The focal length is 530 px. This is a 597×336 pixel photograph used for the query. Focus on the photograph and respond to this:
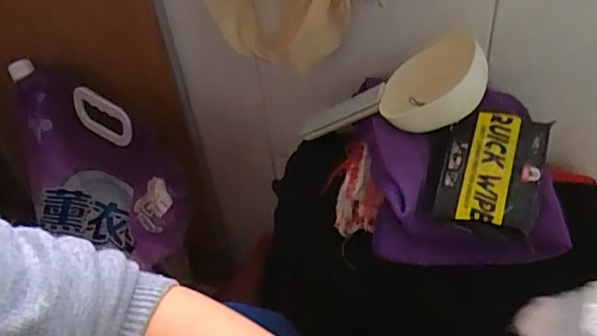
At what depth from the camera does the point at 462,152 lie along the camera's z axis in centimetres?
43.8

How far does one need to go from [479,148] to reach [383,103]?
3.56 inches

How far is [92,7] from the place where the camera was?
24.84 inches

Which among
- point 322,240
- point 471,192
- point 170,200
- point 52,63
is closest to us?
point 471,192

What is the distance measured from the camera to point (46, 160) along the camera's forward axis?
0.745m

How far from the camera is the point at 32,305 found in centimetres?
25.8

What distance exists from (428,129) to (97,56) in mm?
439

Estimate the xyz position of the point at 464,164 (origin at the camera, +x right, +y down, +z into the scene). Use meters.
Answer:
(0.136, -0.003, 0.434)

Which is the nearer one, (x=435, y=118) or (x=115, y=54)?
(x=435, y=118)

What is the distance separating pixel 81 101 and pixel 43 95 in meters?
0.088

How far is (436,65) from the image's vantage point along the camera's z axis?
0.442m

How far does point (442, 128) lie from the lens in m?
0.445

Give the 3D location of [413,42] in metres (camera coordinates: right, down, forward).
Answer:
(0.111, -0.121, 0.512)

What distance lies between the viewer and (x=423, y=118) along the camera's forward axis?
0.433m

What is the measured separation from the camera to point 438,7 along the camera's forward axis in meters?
0.481

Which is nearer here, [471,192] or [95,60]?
[471,192]

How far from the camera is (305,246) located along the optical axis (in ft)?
1.800

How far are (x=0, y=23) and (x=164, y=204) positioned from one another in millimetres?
313

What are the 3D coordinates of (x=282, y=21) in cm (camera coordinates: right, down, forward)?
(-1.5, -14.4, 52.6)

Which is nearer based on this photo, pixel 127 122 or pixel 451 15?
pixel 451 15

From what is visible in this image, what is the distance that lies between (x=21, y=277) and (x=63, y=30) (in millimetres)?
485

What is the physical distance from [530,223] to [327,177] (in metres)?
0.189

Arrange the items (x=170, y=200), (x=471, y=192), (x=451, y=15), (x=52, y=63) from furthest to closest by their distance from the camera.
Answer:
(x=52, y=63) > (x=170, y=200) > (x=451, y=15) > (x=471, y=192)
